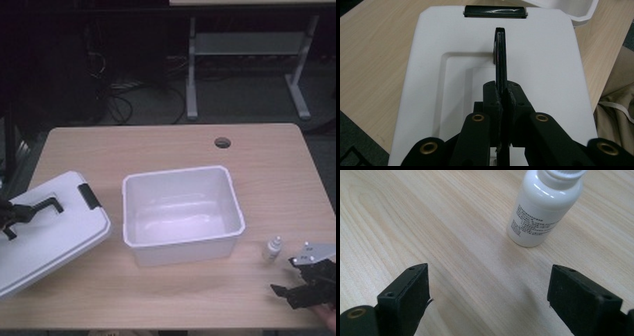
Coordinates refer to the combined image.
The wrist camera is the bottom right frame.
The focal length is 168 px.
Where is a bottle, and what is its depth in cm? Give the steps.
Pixel: (540, 206)
Endpoints: (518, 195), (567, 211)
Apparent size = sqrt((567 - 518)**2 + (211 - 195)**2) = 52 px
Actual size ~ 2.7 cm
Distance = focal length * actual size / apparent size = 168 * 2.7 / 52 = 8.7 cm
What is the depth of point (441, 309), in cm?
11.3
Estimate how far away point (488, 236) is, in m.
0.132
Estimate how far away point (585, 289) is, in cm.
6.6
